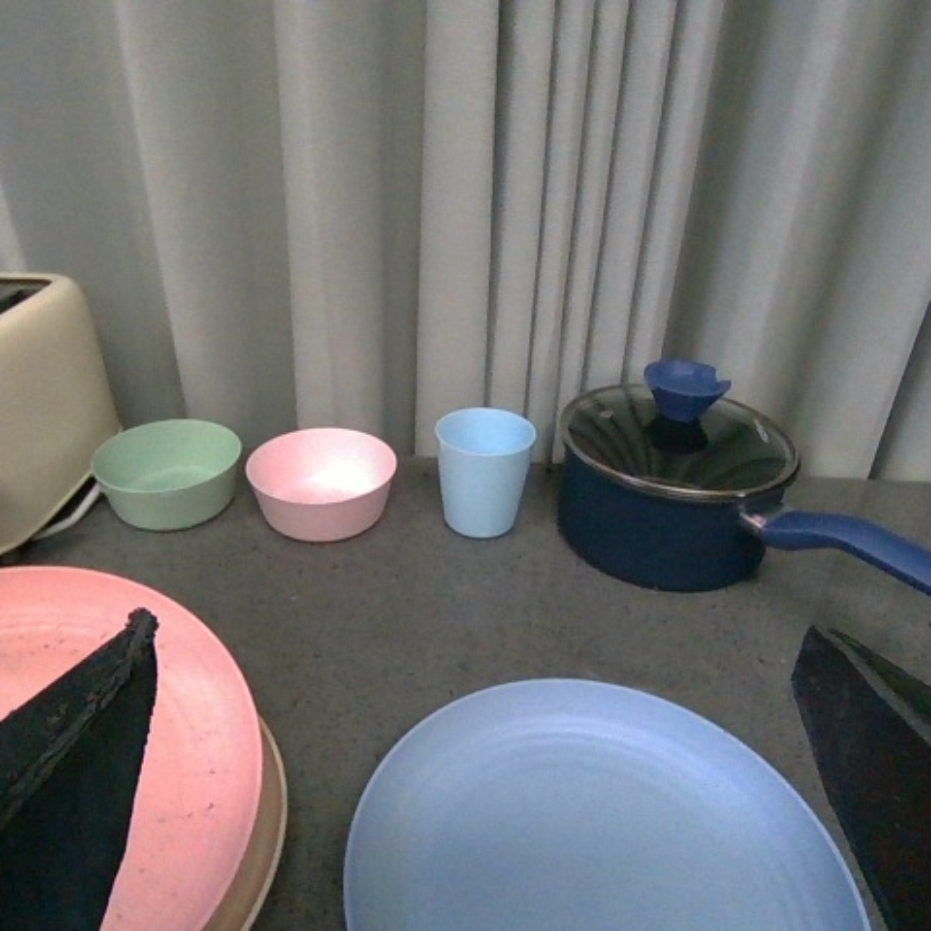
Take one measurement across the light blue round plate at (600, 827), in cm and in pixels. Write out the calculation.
Physical size ≈ 21.4 cm
Opposite edges: (359, 804), (805, 804)
Apparent size = 805 − 359 = 446 px
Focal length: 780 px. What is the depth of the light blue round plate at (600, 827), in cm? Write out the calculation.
Distance from the camera = focal length × physical size ÷ apparent size = 780 × 21.4 ÷ 446 = 37.4 cm
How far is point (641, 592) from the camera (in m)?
0.547
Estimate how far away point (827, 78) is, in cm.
52.5
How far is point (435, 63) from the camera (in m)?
0.535
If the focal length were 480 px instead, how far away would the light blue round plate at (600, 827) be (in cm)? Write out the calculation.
Distance from the camera = focal length × physical size ÷ apparent size = 480 × 21.4 ÷ 446 = 23.0 cm
